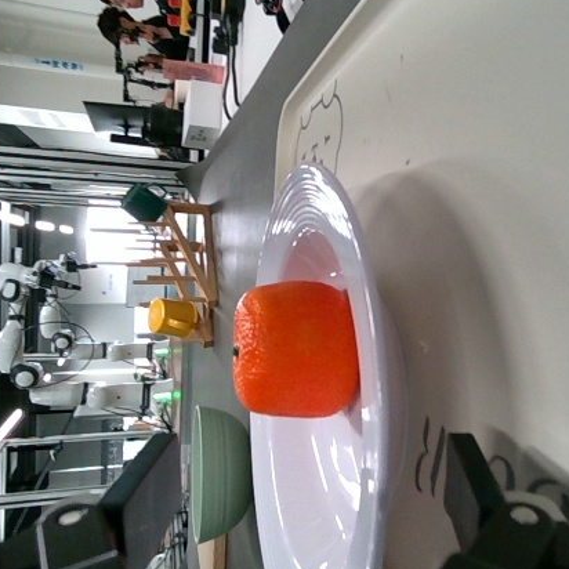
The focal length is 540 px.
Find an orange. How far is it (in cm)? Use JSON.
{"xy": [294, 326], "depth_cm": 23.2}
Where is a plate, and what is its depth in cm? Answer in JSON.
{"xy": [325, 471], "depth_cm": 28.4}
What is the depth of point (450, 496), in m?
0.144
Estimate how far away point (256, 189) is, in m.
0.606
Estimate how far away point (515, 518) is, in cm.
10.7
